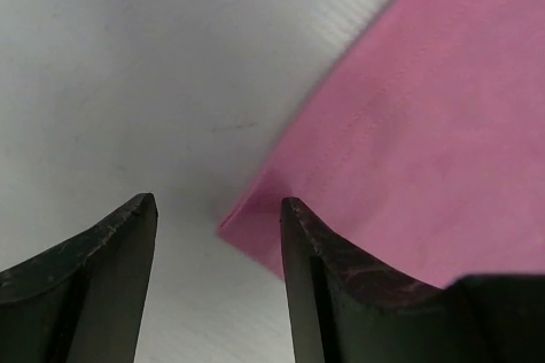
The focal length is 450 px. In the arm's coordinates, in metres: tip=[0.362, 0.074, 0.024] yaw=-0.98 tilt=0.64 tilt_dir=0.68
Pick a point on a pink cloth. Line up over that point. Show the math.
Pink cloth: pixel (449, 146)
Where the gripper would land: (219, 195)
Offset right in the image ≈ 0.075 m
Offset up in the image ≈ 0.021 m
Image right, in the arm's axes = (cos(yaw), sin(yaw)) = (cos(-0.98), sin(-0.98)) = (0.557, -0.830)
Image up, in the arm's axes = (-sin(yaw), cos(yaw)) = (0.830, 0.557)
Move = offset right * image right + offset up * image up = 0.075 * (0.557, -0.830) + 0.021 * (0.830, 0.557) = (0.059, -0.051) m
New position = tip + move = (0.362, 0.074) + (0.059, -0.051) = (0.421, 0.023) m
Length of the move = sqrt(0.059^2 + (-0.051)^2) = 0.078 m
Lined up already (within 0.02 m)? 0.078 >= 0.02, so no
